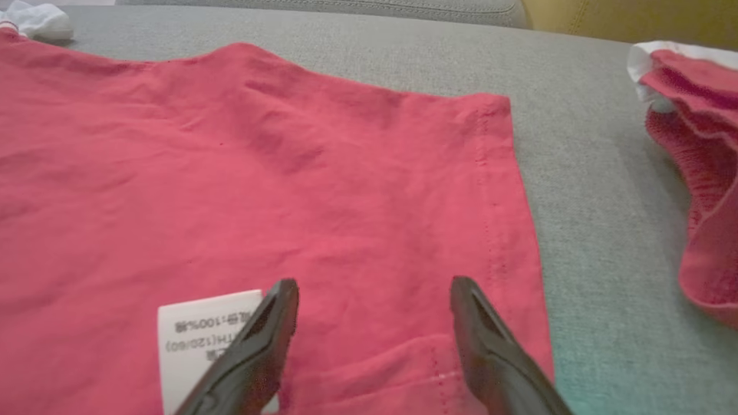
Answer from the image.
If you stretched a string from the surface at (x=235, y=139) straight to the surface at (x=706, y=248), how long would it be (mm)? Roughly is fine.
185
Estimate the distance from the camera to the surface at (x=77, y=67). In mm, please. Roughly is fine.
198
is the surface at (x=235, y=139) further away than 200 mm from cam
No.
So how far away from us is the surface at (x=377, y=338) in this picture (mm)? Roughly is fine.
109
